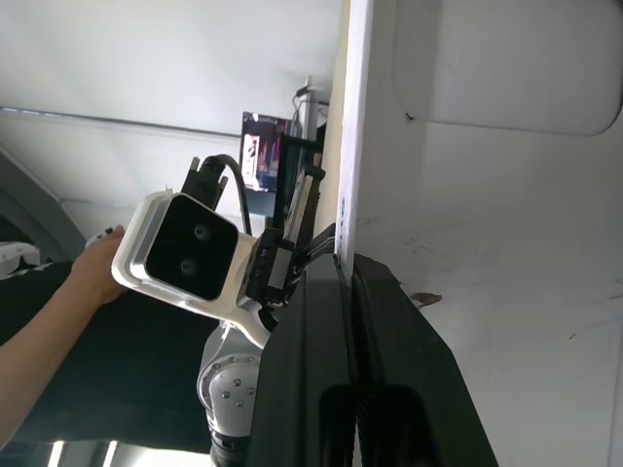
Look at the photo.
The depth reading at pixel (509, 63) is 124 millimetres.
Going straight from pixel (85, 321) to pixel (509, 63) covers 692 millimetres.
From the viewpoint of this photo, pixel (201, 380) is 261 millimetres away.
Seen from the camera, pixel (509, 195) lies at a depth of 123 millimetres.
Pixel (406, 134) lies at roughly 118 millimetres from the camera.
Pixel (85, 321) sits 627 millimetres from the camera.
